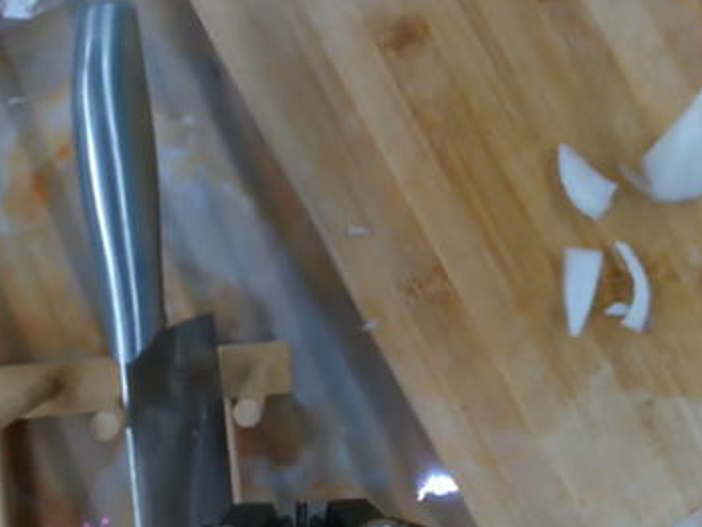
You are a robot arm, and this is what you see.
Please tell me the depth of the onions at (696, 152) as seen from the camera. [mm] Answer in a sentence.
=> In camera coordinates, the onions at (696, 152) has a depth of 352 millimeters.
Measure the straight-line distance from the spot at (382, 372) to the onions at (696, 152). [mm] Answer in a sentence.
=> As the crow flies, the spot at (382, 372) to the onions at (696, 152) is 152 millimeters.
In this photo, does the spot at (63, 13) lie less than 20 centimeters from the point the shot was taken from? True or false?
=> False
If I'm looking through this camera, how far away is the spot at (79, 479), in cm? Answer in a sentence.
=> The distance from the camera to the spot at (79, 479) is 38.7 centimeters.
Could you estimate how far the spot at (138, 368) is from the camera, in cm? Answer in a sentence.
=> The estimated depth of the spot at (138, 368) from the camera is 29.5 centimeters.
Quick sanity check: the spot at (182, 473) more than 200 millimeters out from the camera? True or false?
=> True
